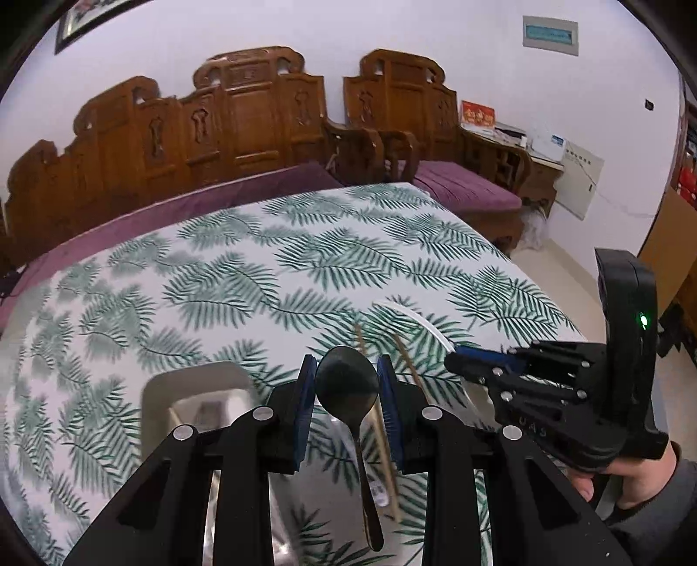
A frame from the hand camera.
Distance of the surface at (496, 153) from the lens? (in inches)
42.6

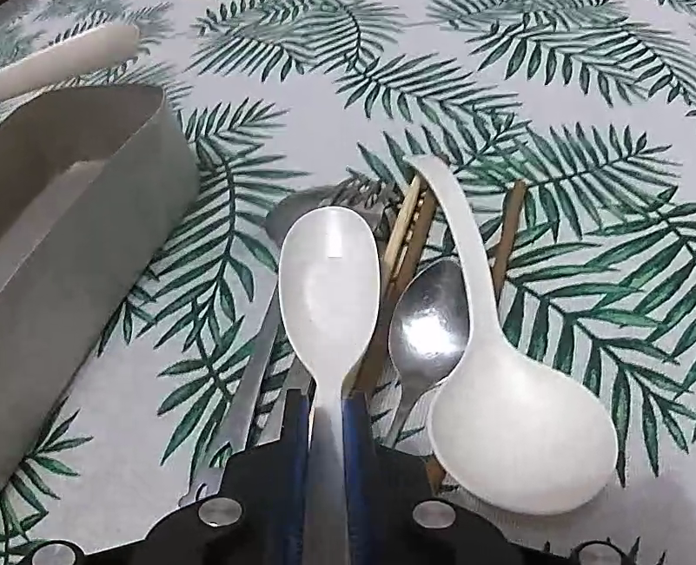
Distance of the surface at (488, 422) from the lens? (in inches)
6.1

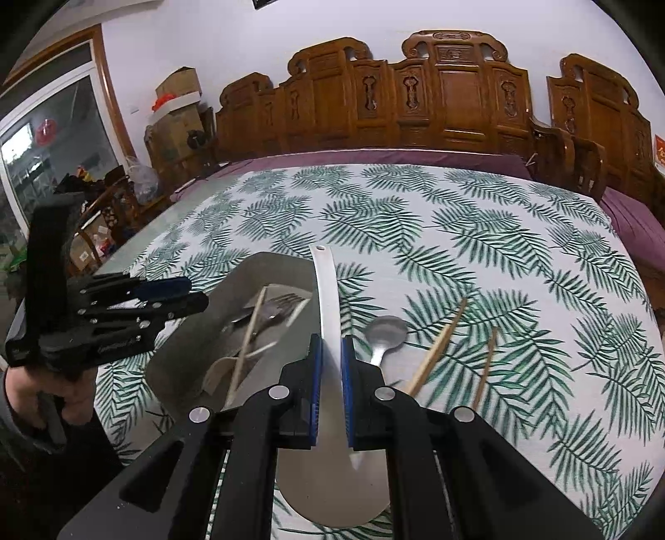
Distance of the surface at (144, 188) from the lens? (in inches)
57.3

